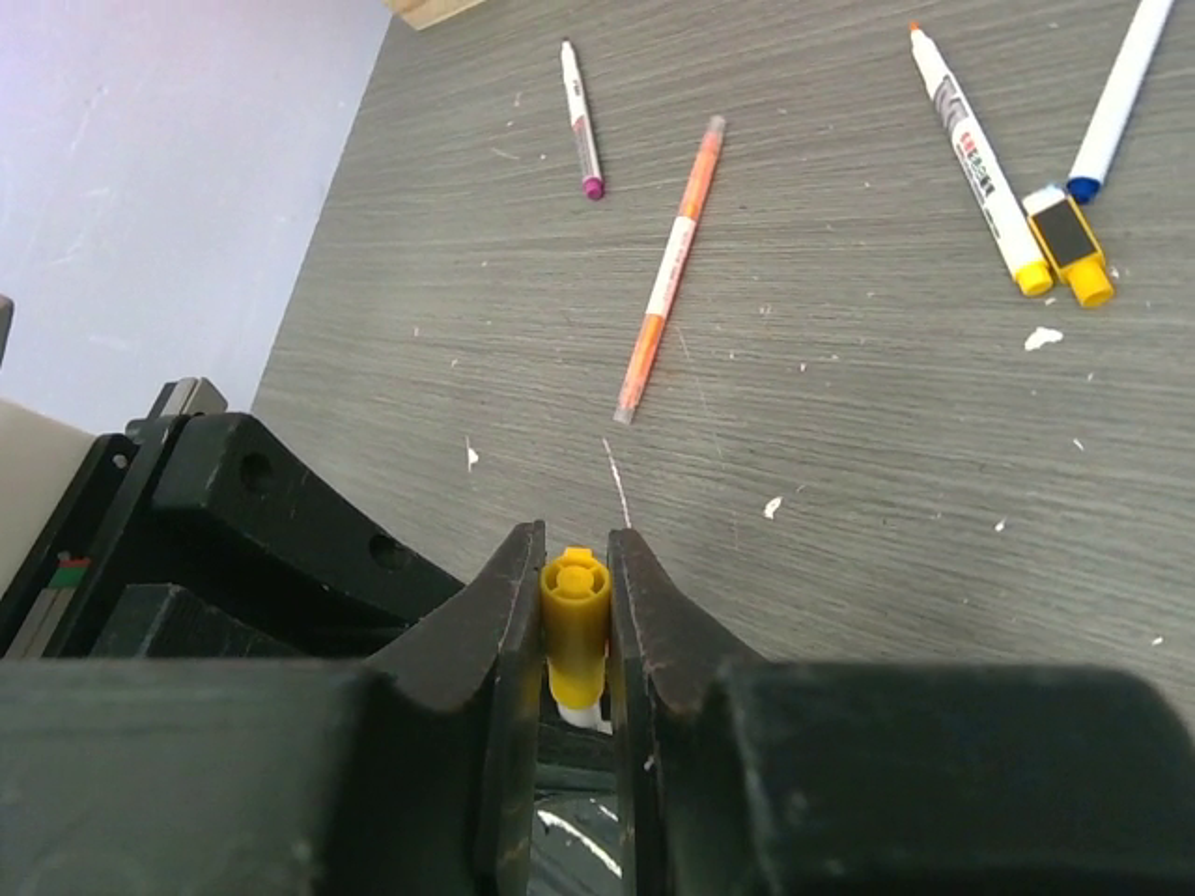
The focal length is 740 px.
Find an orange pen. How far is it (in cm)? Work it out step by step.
Position in the image: (665, 288)
Edge pixels: (621, 420), (722, 117)
Apparent size = sqrt((722 - 621)^2 + (420 - 117)^2) = 319 px
Physical size: about 15.4 cm
Distance = focal length * physical size / apparent size = 740 * 15.4 / 319 = 35.7 cm
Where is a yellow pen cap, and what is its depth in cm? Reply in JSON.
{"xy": [574, 583], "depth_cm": 12.2}
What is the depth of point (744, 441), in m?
0.299
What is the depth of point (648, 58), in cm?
40.2
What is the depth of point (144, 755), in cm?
3.2
